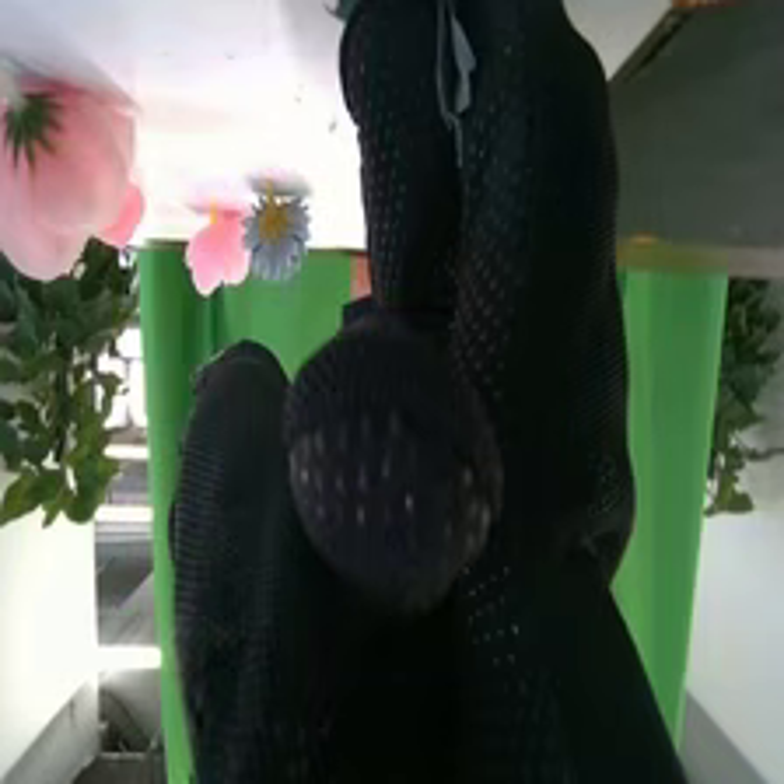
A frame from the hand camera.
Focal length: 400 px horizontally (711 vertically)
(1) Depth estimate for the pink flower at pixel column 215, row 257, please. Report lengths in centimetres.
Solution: 25.0 centimetres
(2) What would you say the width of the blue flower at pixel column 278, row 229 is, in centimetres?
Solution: 3.0 centimetres
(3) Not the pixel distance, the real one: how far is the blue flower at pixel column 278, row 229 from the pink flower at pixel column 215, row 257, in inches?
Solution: 2.8 inches
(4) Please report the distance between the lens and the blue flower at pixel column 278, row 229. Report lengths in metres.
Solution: 0.203 metres
